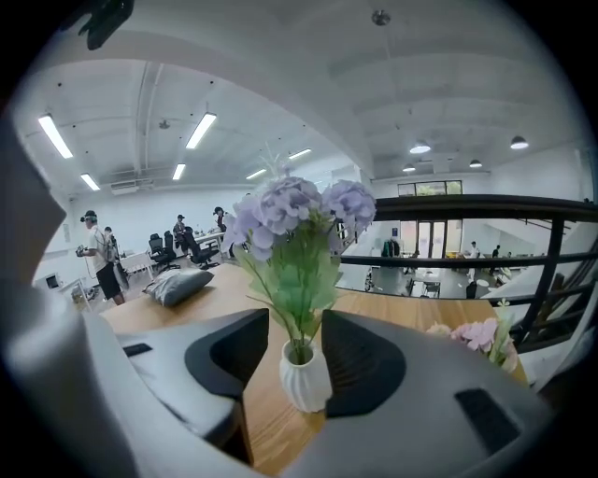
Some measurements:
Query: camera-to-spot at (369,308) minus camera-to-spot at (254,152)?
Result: About -416.8 centimeters.
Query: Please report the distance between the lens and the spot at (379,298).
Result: About 34.0 centimeters.
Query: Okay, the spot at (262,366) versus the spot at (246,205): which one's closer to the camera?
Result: The spot at (246,205).
